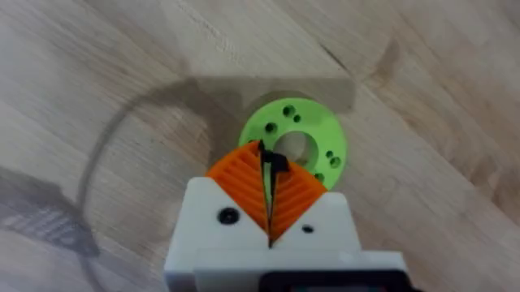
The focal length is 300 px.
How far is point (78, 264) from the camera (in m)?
0.233
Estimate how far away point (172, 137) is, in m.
0.232
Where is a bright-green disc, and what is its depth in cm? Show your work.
Pixel: (289, 114)
Opposite edges: (255, 112), (346, 157)
Size in the image = sqrt((346 - 255)^2 + (157 - 112)^2) = 102 px
Actual size: about 8.2 cm
Depth = focal length * actual size / size in the image = 300 * 8.2 / 102 = 24.1 cm
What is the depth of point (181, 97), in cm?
22.9
